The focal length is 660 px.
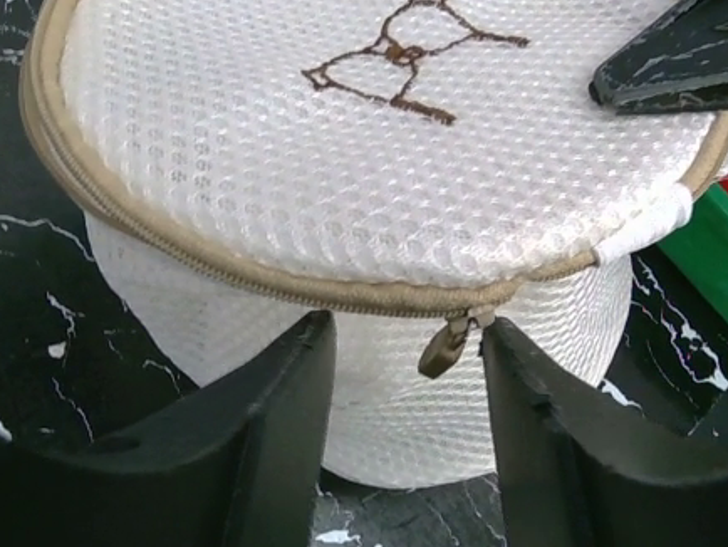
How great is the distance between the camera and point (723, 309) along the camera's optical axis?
341 mm

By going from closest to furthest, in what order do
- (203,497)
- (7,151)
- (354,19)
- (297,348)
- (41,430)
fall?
1. (203,497)
2. (297,348)
3. (354,19)
4. (41,430)
5. (7,151)

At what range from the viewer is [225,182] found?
0.133 meters

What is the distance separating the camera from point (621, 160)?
12.9 cm

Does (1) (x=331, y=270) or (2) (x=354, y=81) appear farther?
(2) (x=354, y=81)

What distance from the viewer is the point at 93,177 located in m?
0.135

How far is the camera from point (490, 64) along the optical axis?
15.4 cm

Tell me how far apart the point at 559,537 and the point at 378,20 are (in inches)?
5.32

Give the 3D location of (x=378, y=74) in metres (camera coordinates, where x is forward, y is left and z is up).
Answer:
(0.154, -0.003, 0.047)

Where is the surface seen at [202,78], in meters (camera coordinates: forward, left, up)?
(0.152, 0.037, 0.045)

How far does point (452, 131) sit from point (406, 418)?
3.62 inches

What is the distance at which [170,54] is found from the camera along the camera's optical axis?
0.156 metres

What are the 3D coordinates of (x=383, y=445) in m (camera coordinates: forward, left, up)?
(0.210, -0.006, -0.054)

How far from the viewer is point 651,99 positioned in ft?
0.434

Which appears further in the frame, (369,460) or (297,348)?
(369,460)

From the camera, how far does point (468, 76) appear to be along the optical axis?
15.2cm

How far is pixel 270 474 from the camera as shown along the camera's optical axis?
0.300ft

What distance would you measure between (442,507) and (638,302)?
155mm

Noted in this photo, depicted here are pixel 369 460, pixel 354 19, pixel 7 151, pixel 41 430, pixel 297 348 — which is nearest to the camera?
pixel 297 348

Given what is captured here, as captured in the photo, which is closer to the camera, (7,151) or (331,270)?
(331,270)

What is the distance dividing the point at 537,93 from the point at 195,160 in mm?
77

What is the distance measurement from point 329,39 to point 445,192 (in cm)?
5.9

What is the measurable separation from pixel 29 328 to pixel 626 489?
24.8 centimetres
